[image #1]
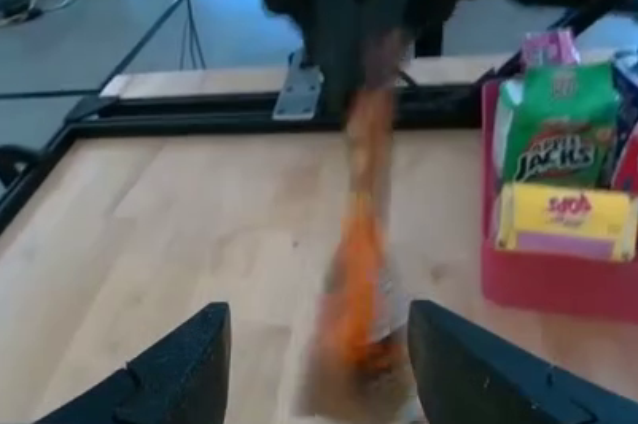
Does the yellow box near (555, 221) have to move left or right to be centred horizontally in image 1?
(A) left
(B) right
A
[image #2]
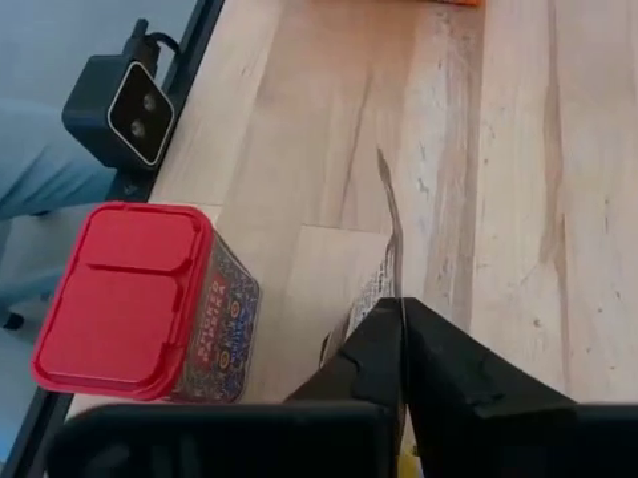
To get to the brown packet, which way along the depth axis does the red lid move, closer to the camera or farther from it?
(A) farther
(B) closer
A
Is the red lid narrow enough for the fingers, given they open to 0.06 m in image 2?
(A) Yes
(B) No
A
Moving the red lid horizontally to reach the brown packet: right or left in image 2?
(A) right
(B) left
A
